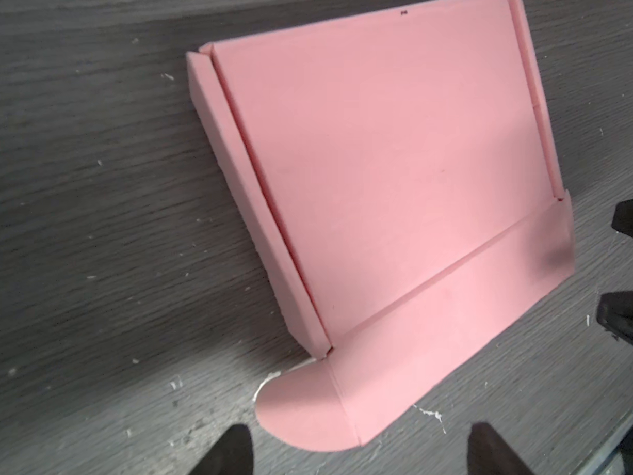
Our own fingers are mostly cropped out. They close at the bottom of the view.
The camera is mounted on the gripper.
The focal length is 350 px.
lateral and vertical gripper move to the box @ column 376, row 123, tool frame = right by 0.9 cm / up by 6.8 cm
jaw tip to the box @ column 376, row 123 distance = 10.3 cm
